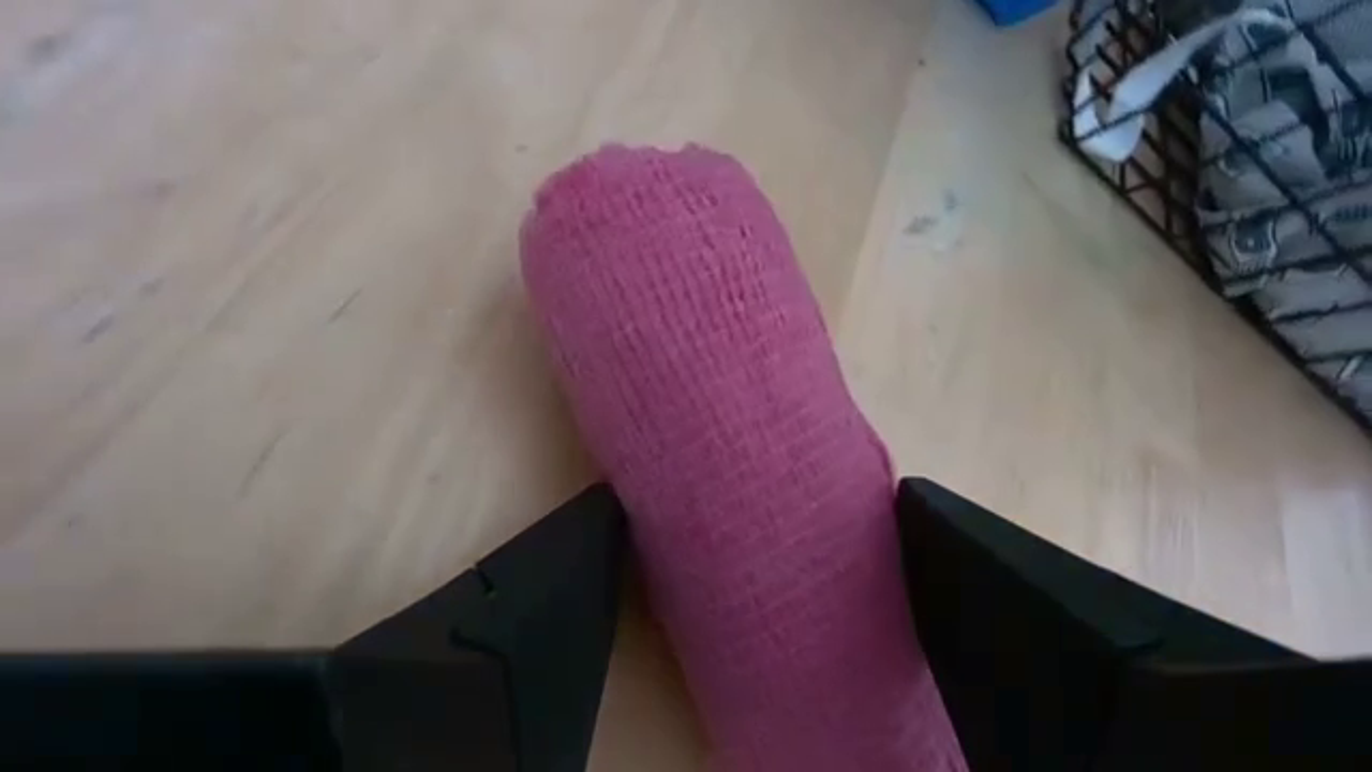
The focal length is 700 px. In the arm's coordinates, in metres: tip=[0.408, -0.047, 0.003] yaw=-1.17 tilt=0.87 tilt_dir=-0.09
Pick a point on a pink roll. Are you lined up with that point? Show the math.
Pink roll: at (732, 438)
Spot straight below the gripper: (759, 508)
Error right in the image ≈ -0.014 m
Error up in the image ≈ 0.006 m
Image right, in the arm's axes = (cos(yaw), sin(yaw)) = (cos(-1.17), sin(-1.17)) = (0.390, -0.921)
Image up, in the arm's axes = (-sin(yaw), cos(yaw)) = (0.921, 0.390)
Move = error right × image right + error up × image up = -0.014 × (0.390, -0.921) + 0.006 × (0.921, 0.390) = (0.000, 0.015) m
Target = tip + move = (0.408, -0.047) + (0.000, 0.015) = (0.408, -0.032) m
Distance to move = √(0.000² + 0.015²) = 0.015 m
Lined up (within 0.02 m)? 0.015 < 0.02, so yes
